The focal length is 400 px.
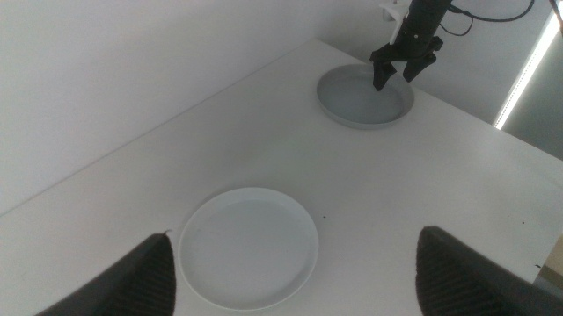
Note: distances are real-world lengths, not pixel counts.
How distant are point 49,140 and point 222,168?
258 millimetres

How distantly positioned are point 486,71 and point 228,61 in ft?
1.706

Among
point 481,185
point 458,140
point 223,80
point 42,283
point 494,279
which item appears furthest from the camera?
point 223,80

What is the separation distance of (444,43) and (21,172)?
2.652 ft

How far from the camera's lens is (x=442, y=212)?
0.600 m

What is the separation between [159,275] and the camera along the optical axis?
107 mm

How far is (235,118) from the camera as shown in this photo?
2.496 feet

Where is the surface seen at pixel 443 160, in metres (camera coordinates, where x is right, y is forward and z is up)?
(0.273, 0.671, -0.003)

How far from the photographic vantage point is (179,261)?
1.761 ft

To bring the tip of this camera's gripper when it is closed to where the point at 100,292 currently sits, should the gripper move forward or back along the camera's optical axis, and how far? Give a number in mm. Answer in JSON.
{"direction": "back", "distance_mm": 35}

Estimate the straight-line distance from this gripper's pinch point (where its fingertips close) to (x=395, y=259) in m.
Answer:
0.470

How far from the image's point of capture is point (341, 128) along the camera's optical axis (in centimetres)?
72.1

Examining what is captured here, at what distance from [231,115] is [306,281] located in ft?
1.205

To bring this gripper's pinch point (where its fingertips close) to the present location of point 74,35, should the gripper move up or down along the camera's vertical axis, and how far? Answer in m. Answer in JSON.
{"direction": "up", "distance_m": 0.194}

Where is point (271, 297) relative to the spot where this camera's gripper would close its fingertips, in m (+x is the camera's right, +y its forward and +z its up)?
(-0.017, 0.394, -0.148)

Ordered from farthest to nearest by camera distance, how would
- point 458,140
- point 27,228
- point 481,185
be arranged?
1. point 458,140
2. point 481,185
3. point 27,228

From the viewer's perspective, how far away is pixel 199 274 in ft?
1.762

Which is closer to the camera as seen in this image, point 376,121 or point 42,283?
point 42,283

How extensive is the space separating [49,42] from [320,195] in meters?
0.429

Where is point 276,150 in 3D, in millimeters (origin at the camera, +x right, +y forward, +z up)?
(-8, 696, 13)

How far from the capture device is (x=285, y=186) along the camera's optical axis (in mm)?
642

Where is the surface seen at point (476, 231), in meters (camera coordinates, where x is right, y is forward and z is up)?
(0.283, 0.580, -0.106)

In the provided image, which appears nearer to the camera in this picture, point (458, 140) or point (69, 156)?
point (69, 156)

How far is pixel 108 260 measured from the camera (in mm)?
559

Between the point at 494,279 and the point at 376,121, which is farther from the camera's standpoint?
the point at 376,121

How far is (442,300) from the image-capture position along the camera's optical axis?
0.103m

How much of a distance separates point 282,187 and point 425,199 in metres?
0.221
